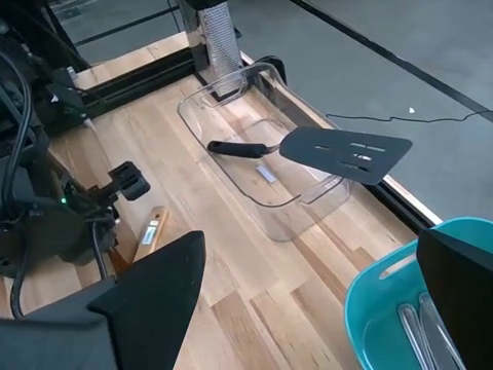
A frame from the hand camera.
range to the turner at (355,155) from gripper tips - 11.7 in.
